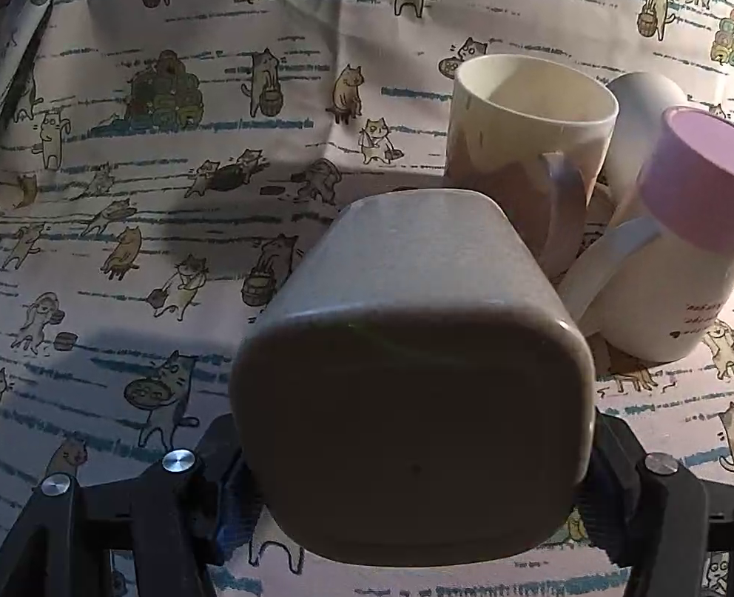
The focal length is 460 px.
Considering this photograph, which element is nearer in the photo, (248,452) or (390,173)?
(248,452)

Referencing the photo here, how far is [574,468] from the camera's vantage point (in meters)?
0.072

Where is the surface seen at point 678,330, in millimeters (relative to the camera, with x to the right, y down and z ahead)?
(142, 18, 173)

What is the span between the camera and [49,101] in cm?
29.2

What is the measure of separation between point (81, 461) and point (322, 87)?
29.0 cm

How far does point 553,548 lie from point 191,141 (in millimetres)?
353

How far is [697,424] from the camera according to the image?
0.167 meters

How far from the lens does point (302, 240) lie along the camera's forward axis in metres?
0.253

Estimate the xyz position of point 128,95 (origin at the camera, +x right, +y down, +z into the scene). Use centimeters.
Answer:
(-20.5, -16.2, 31.5)

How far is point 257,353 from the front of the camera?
0.070 metres

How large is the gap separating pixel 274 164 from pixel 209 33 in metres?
0.121

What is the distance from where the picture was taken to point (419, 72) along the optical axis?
0.995 ft

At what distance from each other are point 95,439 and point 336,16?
1.001 feet

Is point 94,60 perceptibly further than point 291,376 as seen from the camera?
Yes

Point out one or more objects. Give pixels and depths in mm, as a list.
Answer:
- beige cup (411, 411): 70 mm
- cat-print cloth (123, 218): 280 mm

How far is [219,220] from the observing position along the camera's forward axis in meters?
0.271

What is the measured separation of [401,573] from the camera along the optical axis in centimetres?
14.3
